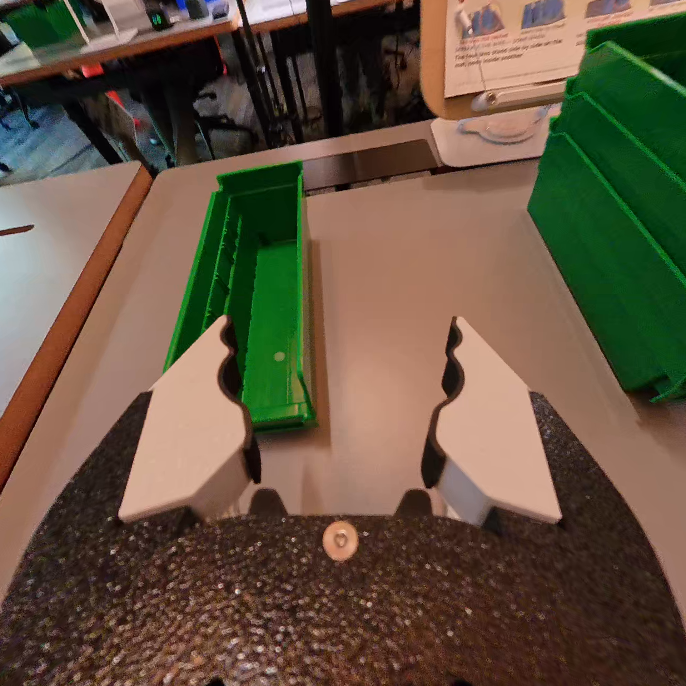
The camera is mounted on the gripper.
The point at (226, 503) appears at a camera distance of 7 cm.
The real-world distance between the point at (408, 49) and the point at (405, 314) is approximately 340 cm.
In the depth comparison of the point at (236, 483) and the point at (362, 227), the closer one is the point at (236, 483).
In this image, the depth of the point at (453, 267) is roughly 36 cm.
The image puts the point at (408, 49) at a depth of 253 cm.
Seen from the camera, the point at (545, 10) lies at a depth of 31 cm.
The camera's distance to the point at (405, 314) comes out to 33 cm.
